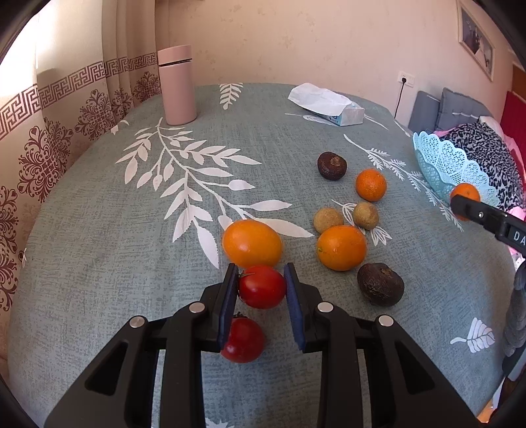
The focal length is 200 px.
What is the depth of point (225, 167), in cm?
24.4
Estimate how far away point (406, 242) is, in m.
0.179
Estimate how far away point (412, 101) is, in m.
1.048
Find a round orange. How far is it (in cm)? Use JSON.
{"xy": [251, 243], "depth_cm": 13.5}
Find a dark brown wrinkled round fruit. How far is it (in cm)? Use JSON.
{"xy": [380, 284], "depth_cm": 11.5}
